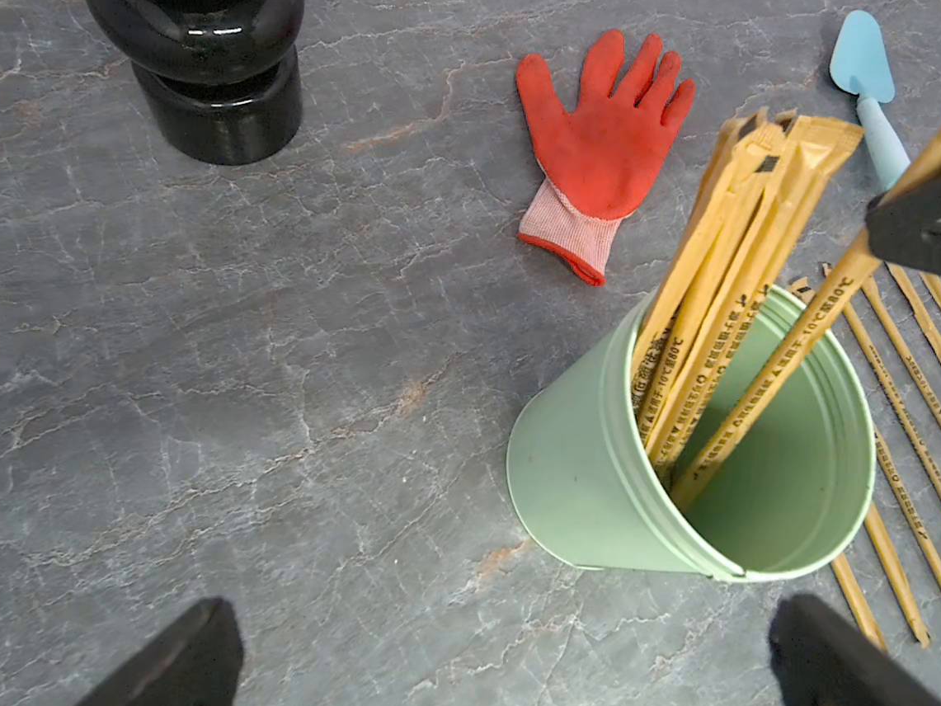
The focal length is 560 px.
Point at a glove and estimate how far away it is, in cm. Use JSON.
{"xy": [600, 148], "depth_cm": 42.0}
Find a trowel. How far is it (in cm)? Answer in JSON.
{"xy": [859, 65], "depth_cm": 53.4}
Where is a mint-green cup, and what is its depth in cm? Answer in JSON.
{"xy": [793, 477], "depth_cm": 23.7}
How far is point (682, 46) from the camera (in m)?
0.50
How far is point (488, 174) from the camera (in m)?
0.40
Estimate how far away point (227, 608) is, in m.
0.09
